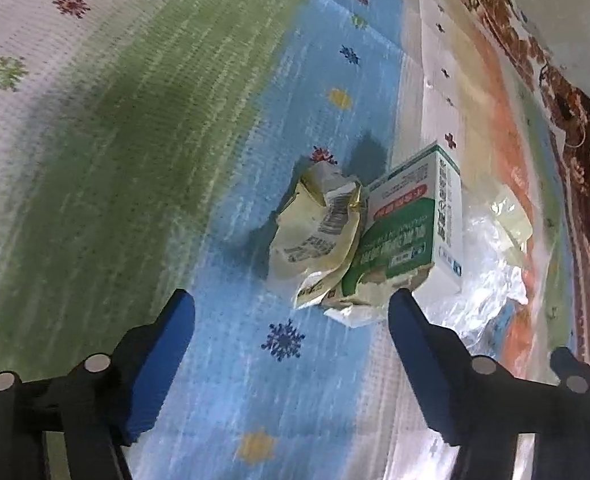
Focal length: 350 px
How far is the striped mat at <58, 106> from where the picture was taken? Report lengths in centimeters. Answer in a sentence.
The camera sees the striped mat at <58, 106> at a depth of 12.8 centimeters.
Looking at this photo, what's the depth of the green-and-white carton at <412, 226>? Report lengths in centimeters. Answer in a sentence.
In camera coordinates, the green-and-white carton at <412, 226> has a depth of 15.8 centimeters.
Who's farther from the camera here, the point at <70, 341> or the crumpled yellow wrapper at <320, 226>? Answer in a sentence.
As for the point at <70, 341> and the crumpled yellow wrapper at <320, 226>, the farther away is the crumpled yellow wrapper at <320, 226>.
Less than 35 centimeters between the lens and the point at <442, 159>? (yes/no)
yes
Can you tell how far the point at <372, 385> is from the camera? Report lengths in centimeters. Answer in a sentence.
From where the picture was taken, the point at <372, 385> is about 19.7 centimeters away.
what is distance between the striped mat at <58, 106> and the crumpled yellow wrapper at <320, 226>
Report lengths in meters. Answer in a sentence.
The distance of the striped mat at <58, 106> from the crumpled yellow wrapper at <320, 226> is about 0.143 meters.
